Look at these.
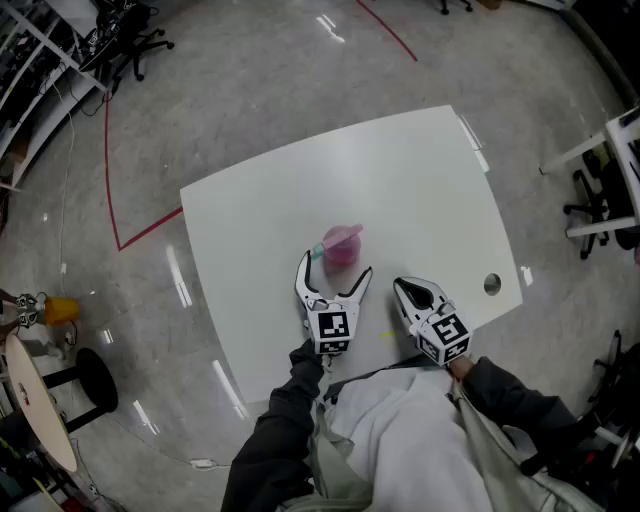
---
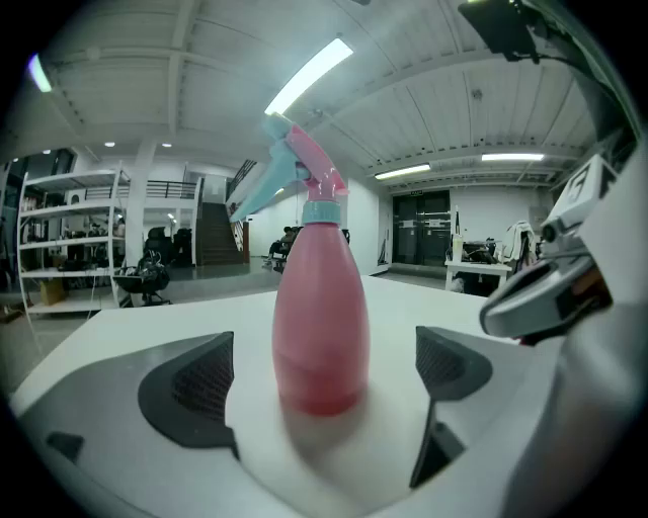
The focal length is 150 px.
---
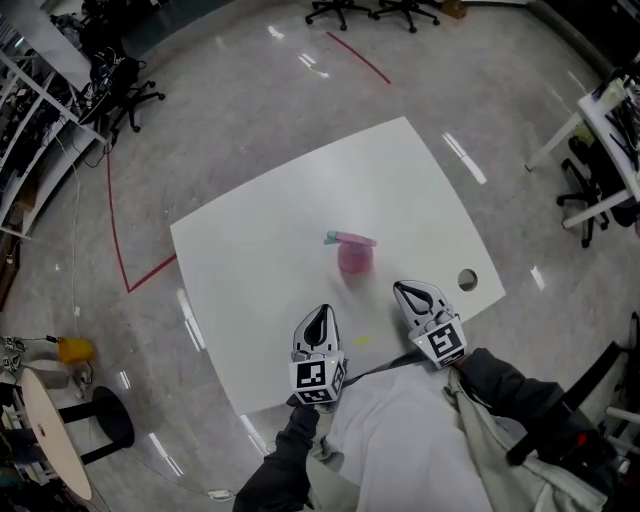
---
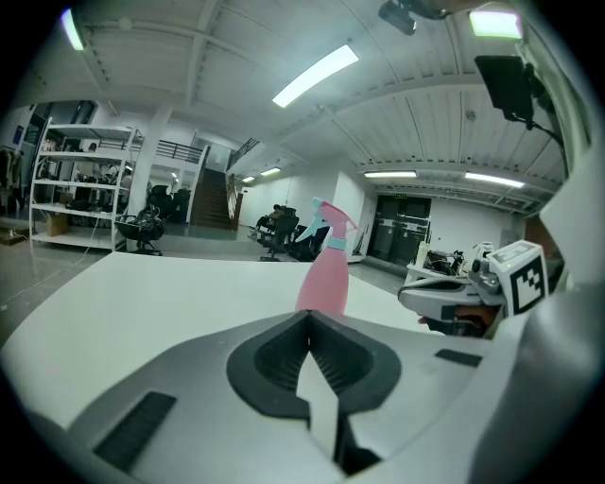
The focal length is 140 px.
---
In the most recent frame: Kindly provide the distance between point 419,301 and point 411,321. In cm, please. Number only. 21.3
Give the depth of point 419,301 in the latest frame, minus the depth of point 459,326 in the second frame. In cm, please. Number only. -4.9
